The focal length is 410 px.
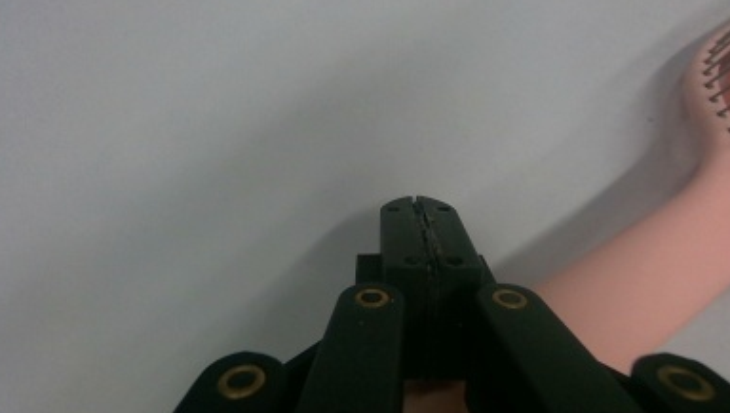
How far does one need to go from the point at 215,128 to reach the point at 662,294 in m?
0.13

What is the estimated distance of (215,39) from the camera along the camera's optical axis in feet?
0.46

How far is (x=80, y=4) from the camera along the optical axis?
150 millimetres

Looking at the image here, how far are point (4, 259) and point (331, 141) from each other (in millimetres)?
106

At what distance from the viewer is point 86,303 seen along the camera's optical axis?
122 millimetres

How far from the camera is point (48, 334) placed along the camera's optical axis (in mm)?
121

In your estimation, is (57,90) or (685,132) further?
(57,90)

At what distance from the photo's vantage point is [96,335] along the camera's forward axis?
119mm

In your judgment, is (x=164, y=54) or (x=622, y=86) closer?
(x=622, y=86)

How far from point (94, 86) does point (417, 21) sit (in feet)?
0.36

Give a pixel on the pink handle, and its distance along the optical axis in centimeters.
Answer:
(662,254), 8.7 centimeters

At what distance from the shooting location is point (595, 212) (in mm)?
112

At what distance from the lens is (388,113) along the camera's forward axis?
12.6cm

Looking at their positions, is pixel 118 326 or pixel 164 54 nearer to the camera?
pixel 118 326

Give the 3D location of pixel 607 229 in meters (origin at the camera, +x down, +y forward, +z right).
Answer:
(0.006, 0.109, 0.066)

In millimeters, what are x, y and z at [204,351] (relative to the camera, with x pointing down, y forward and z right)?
(40, 114, -44)

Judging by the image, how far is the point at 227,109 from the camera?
0.13 m

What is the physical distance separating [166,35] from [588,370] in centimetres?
15.4
